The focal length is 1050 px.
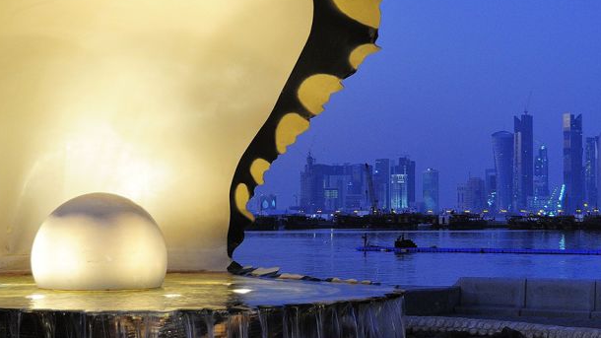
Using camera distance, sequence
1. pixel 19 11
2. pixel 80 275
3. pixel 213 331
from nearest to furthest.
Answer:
1. pixel 213 331
2. pixel 80 275
3. pixel 19 11

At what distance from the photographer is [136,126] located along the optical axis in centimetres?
1278

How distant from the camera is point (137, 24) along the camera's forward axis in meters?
12.5

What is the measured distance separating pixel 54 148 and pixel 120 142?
2.54 feet

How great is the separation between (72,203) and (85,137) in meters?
2.40

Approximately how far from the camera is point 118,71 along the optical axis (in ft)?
41.4

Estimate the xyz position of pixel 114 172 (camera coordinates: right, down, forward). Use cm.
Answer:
(-222, 4, 1272)

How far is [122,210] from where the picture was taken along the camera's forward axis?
10.3 meters

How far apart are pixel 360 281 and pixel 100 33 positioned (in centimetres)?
423

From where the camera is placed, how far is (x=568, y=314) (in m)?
16.2

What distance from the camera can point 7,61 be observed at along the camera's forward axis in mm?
12166

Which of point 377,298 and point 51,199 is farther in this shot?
point 51,199

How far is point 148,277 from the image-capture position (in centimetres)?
1043

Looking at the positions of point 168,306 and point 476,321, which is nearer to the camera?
point 168,306

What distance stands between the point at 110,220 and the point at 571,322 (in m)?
8.01

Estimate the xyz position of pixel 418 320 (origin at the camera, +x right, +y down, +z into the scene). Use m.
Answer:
(1.59, 2.04, 14.29)

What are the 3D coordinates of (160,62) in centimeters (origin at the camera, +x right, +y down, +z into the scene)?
(-168, -127, 1264)

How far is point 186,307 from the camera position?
8689 mm

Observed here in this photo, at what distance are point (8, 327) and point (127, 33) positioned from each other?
16.2ft

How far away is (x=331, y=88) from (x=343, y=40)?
58cm

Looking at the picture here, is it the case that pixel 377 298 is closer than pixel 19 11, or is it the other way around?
pixel 377 298

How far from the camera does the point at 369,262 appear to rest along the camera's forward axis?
254 feet

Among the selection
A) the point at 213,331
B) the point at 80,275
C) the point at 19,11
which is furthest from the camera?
the point at 19,11
